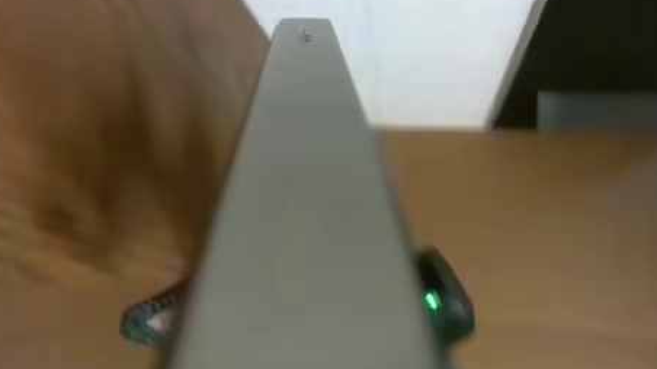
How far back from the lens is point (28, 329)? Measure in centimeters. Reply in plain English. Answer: Roughly 30.3 cm.
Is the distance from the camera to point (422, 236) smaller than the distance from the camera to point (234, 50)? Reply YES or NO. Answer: NO
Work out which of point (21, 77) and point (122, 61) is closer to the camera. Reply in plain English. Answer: Closer: point (21, 77)
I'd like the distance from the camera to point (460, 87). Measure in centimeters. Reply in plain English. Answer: Looks like 87.1 cm.
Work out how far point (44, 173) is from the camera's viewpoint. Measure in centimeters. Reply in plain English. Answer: I'd say 30.9 cm.
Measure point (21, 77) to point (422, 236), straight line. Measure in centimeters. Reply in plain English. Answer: 90.9 cm
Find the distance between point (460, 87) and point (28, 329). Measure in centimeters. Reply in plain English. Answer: That's roughly 76.8 cm.
